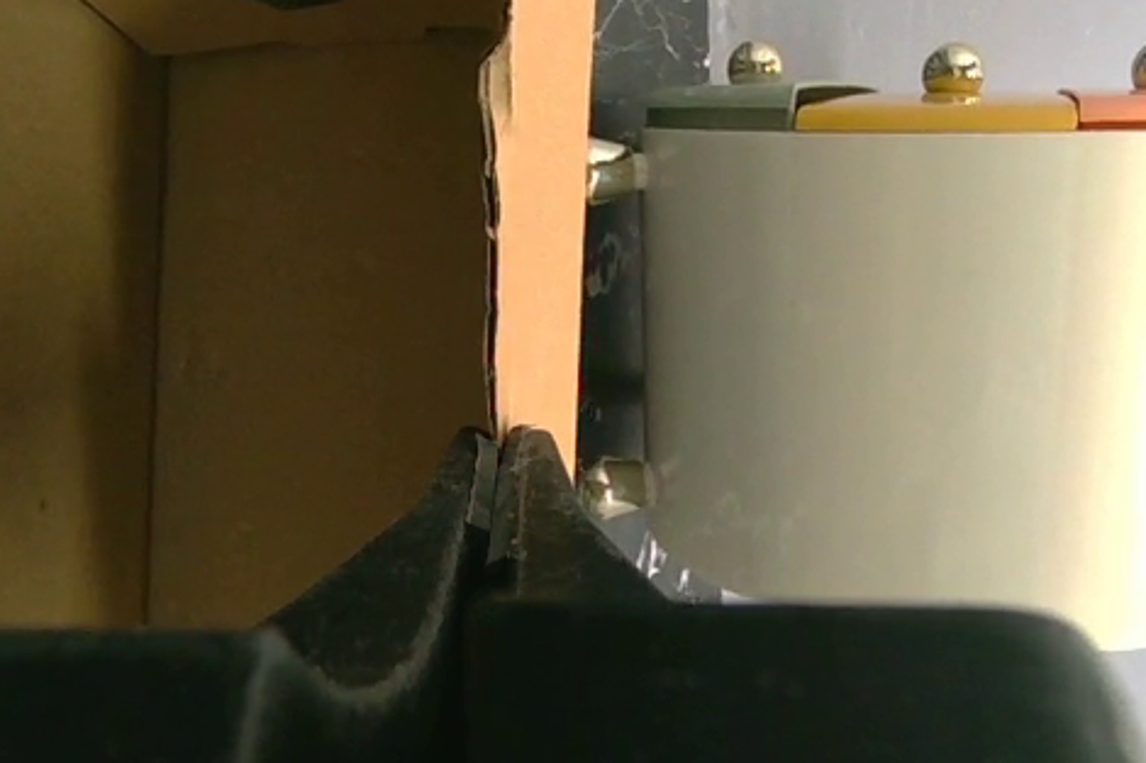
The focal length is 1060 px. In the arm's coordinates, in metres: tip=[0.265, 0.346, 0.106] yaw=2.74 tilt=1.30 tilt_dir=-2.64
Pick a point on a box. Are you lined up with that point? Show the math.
Box: pixel (54, 266)
Spot straight below the gripper: (78, 427)
Gap right in the picture ≈ -0.006 m
Gap up in the picture ≈ 0.028 m
Picture right, in the arm's axes = (cos(yaw), sin(yaw)) = (cos(2.74), sin(2.74)) = (-0.920, 0.391)
Picture up, in the arm's axes = (-sin(yaw), cos(yaw)) = (-0.391, -0.920)
Move = gap right × picture right + gap up × picture up = -0.006 × (-0.920, 0.391) + 0.028 × (-0.391, -0.920) = (-0.005, -0.028) m
Target = tip + move = (0.265, 0.346) + (-0.005, -0.028) = (0.260, 0.318) m
Distance to move = √((-0.005)² + (-0.028)²) = 0.028 m
Lined up (within 0.02 m)? 0.028 ≥ 0.02, so no
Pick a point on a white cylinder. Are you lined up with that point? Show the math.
White cylinder: pixel (974, 315)
Spot straight below the gripper: (78, 427)
Gap right in the picture ≈ 0.205 m
Gap up in the picture ≈ 0.017 m
Picture right, in the arm's axes = (cos(yaw), sin(yaw)) = (cos(2.74), sin(2.74)) = (-0.920, 0.391)
Picture up, in the arm's axes = (-sin(yaw), cos(yaw)) = (-0.391, -0.920)
Move = gap right × picture right + gap up × picture up = 0.205 × (-0.920, 0.391) + 0.017 × (-0.391, -0.920) = (-0.195, 0.065) m
Target = tip + move = (0.265, 0.346) + (-0.195, 0.065) = (0.070, 0.411) m
Distance to move = √((-0.195)² + 0.065²) = 0.206 m
Lined up (within 0.02 m)? 0.206 ≥ 0.02, so no
